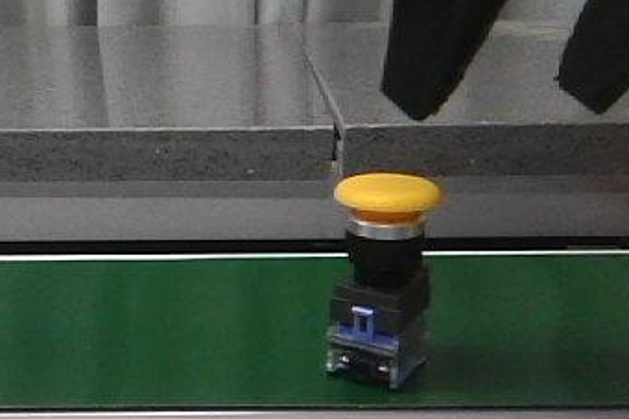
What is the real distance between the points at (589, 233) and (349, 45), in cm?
66.8
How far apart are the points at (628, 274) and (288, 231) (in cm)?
28.7
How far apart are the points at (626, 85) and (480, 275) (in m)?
0.143
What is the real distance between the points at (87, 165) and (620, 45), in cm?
41.0
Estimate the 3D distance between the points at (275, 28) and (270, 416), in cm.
96.9
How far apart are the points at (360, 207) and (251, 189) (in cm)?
35.6
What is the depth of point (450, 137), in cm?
63.4
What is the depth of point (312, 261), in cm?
46.0
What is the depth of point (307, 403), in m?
0.339
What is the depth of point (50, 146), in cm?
64.8
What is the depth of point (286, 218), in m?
0.684
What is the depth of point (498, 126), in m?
0.633
